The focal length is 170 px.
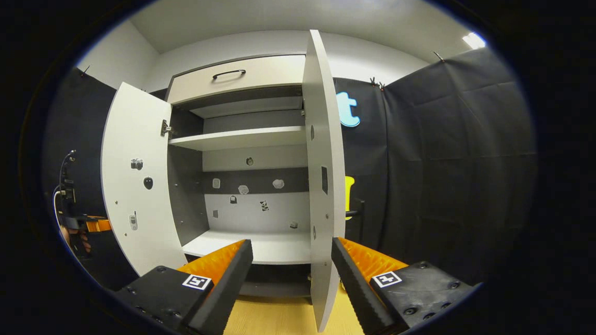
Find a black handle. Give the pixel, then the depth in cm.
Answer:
[228, 72], 40.0 cm

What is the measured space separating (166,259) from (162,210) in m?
0.185

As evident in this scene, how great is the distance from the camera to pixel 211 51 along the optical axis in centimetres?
100.8

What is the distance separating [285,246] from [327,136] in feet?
1.727

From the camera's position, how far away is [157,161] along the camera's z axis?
14.24 inches

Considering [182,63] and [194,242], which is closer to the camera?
[194,242]

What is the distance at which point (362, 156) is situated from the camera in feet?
3.240

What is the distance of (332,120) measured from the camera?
182 mm

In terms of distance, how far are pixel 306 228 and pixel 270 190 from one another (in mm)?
258

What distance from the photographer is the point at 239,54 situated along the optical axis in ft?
3.470

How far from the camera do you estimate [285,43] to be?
1.139 meters

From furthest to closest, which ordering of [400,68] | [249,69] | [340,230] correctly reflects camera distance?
1. [400,68]
2. [249,69]
3. [340,230]

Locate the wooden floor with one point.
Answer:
(267, 329)

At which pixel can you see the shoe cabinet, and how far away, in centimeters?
[239,136], 43.5 centimeters

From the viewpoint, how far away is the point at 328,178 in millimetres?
201

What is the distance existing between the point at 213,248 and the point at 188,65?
1.604m

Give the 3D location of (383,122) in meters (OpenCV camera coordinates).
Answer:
(0.601, -0.352, 1.022)

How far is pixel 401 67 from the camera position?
1139 millimetres

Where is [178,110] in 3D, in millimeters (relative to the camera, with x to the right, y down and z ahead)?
(-427, -232, 453)

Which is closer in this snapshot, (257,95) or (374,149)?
(257,95)
